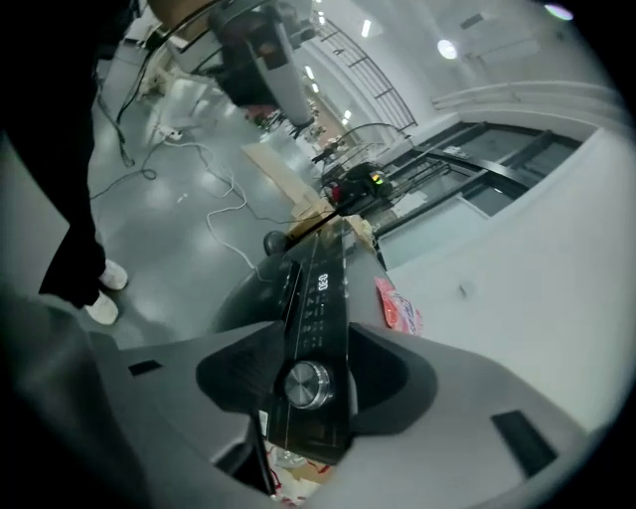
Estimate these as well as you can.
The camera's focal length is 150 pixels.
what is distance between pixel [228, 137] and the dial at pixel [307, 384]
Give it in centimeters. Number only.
244.3
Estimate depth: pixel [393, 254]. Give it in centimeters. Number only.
165.7
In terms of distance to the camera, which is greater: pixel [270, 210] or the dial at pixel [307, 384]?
pixel [270, 210]
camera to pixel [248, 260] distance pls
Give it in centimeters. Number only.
106.8
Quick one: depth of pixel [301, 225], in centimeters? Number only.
146.1
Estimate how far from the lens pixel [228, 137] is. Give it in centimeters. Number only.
151.6
